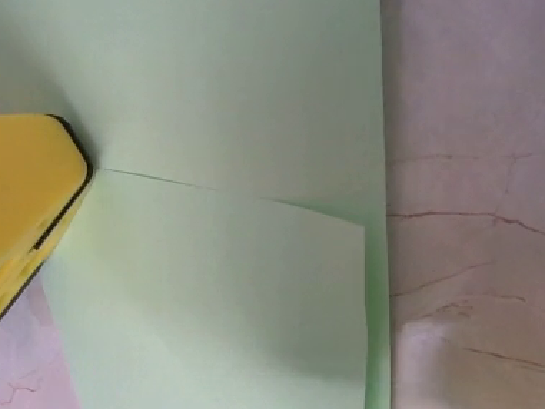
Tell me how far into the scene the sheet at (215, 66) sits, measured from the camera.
The depth is 98mm.
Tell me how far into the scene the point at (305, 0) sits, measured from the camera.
The depth is 85mm.
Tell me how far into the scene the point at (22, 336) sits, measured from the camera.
The depth is 169mm.
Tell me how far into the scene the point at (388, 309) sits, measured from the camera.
The depth is 96mm.
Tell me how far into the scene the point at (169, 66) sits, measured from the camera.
The depth is 103mm.
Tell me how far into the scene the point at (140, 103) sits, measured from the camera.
The depth is 110mm.
